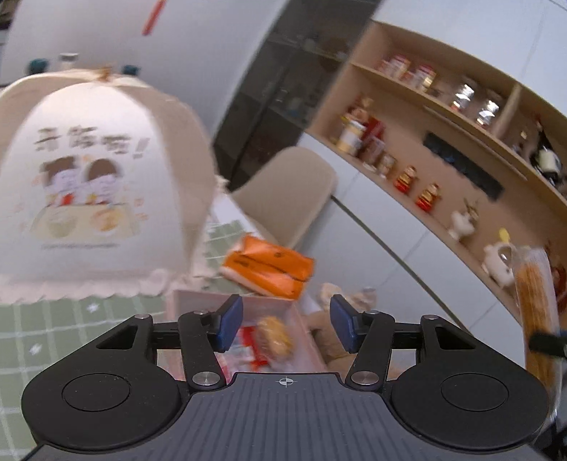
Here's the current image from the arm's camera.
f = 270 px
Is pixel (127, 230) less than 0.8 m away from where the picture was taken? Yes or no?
yes
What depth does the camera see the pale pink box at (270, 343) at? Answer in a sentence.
The z-distance from the camera to the pale pink box at (270, 343) is 0.363 m.
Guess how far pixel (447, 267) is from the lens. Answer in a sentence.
The distance between the lens and pixel (447, 267) is 0.933 m.
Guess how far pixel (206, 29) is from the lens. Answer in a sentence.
The z-distance from the camera to pixel (206, 29) is 1.426 m.
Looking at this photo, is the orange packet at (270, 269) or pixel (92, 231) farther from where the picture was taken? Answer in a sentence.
Between pixel (92, 231) and the orange packet at (270, 269), the one that lies farther from the camera is the orange packet at (270, 269).
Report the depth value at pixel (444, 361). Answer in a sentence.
In this image, the depth of pixel (444, 361) is roughly 0.058 m.
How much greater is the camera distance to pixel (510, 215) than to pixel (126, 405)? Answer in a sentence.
Behind pixel (126, 405), at a greater camera distance, sits pixel (510, 215), by 0.879 m.
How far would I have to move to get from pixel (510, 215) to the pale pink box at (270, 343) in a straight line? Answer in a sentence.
Measured in 3D, the distance from pixel (510, 215) to the pale pink box at (270, 343) is 1.236 m.
